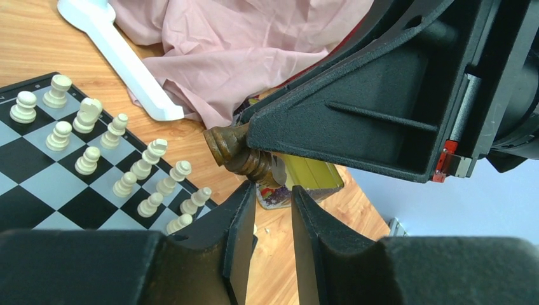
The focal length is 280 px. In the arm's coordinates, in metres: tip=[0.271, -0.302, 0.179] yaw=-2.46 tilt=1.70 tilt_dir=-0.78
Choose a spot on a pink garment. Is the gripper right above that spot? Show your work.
Pink garment: pixel (254, 51)
Going straight down, the gripper lands at: (273, 189)
Gap right in the picture ≈ -0.005 m
Gap up in the picture ≈ 0.304 m
Picture right, in the arm's axes = (cos(yaw), sin(yaw)) = (cos(-2.46), sin(-2.46)) = (-0.777, -0.630)
Picture up, in the arm's axes = (-sin(yaw), cos(yaw)) = (0.630, -0.777)
Move = gap right × picture right + gap up × picture up = -0.005 × (-0.777, -0.630) + 0.304 × (0.630, -0.777) = (0.195, -0.233) m
Goal = tip + move = (0.271, -0.302) + (0.195, -0.233) = (0.466, -0.535) m
Length of the move = √(0.195² + (-0.233)²) = 0.304 m
Lined up (within 0.02 m)? 0.304 ≥ 0.02, so no
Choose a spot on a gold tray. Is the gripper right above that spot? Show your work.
Gold tray: pixel (311, 178)
Going straight down, the gripper lands at: (273, 189)
Gap right in the picture ≈ 0.220 m
Gap up in the picture ≈ 0.272 m
Picture right, in the arm's axes = (cos(yaw), sin(yaw)) = (cos(-2.46), sin(-2.46)) = (-0.777, -0.630)
Picture up, in the arm's axes = (-sin(yaw), cos(yaw)) = (0.630, -0.777)
Move = gap right × picture right + gap up × picture up = 0.220 × (-0.777, -0.630) + 0.272 × (0.630, -0.777) = (0.000, -0.350) m
Goal = tip + move = (0.271, -0.302) + (0.000, -0.350) = (0.271, -0.652) m
Length of the move = √(0.000² + (-0.350)²) = 0.350 m
Lined up (within 0.02 m)? 0.350 ≥ 0.02, so no
